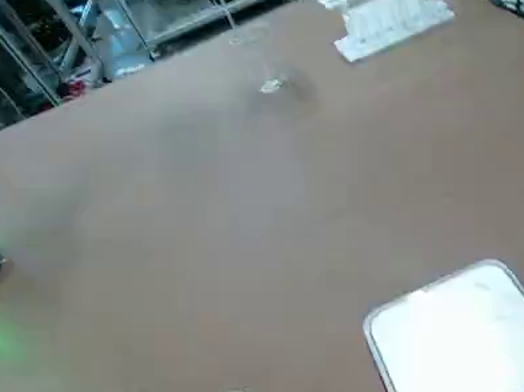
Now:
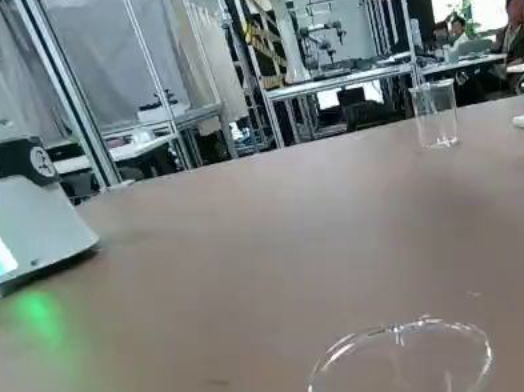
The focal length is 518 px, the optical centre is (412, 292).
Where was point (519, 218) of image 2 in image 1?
[323, 210]
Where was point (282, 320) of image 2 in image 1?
[173, 337]
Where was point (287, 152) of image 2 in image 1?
[132, 88]
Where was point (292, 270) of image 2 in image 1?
[171, 281]
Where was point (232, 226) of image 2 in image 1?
[110, 223]
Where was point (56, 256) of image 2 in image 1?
out of view
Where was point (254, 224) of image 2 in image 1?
[128, 221]
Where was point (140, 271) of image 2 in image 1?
[52, 289]
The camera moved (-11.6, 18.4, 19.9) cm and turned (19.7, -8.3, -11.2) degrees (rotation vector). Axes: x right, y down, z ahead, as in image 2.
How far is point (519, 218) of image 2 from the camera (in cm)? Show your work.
Match in image 1: (323, 210)
Lens distortion: small
Corrected for the turn = (323, 210) rotated by (-19.7, 8.3, 11.2) degrees = (399, 381)
Shift in y = 381 - 218 = 163 px
Pixels from centre = 381 - 292 = 89 px
Depth = (focal length × move down - pixels from centre × move ahead) / shift = (518 × 18.4 - 89 × 19.9) / 163 = (9531.2 - 1771.1) / 163 = 7760.1 / 163 = 47.6 cm
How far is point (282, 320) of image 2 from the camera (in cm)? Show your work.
Match in image 1: (173, 337)
Lens distortion: small
Corrected for the turn = (173, 337) rotated by (-19.7, 8.3, 11.2) degrees = (223, 477)
Shift in y = 477 - 320 = 157 px
Pixels from centre = 477 - 292 = 185 px
Depth = (focal length × move down - pixels from centre × move ahead) / shift = (518 × 18.4 - 185 × 19.9) / 157 = (9531.2 - 3681.5) / 157 = 5849.7 / 157 = 37.3 cm
